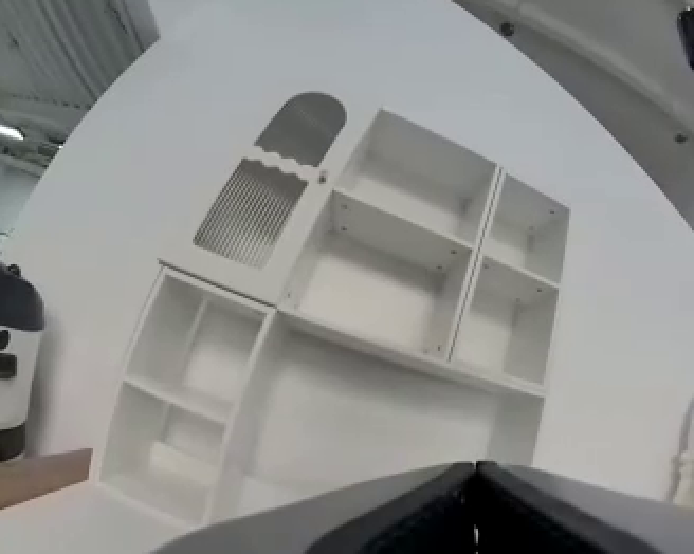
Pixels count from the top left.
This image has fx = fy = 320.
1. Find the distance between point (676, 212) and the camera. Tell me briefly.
Estimated at 1.163 metres.
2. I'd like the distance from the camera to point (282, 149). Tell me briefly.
The depth is 0.833 metres.
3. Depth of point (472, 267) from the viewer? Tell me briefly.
Approximately 0.767 metres.
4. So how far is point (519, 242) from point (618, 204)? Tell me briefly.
Around 0.688 metres.
